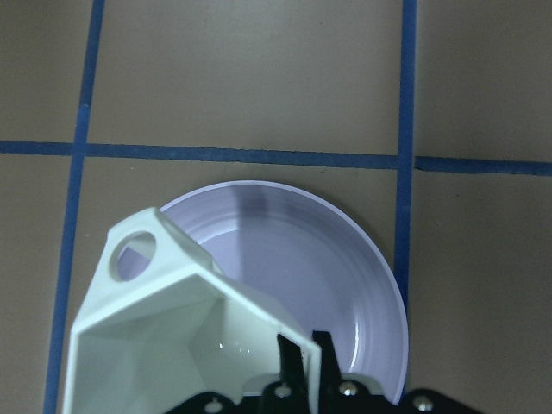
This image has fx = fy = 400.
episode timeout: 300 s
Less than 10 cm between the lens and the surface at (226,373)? No.
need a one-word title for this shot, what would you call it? Tabletop
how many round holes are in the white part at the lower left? Just one.
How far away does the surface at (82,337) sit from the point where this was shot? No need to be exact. 14 cm.
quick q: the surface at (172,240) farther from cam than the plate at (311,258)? No.
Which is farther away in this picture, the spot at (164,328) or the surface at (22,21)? The surface at (22,21).
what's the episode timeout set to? The episode timeout is set to 300 s.
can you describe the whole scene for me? A pale round dish sits on a tan surface marked with a grid of blue lines. A white, hollow, angular piece with a hole in it covers part of the dish, and some black hardware with screws shows along the bottom edge.
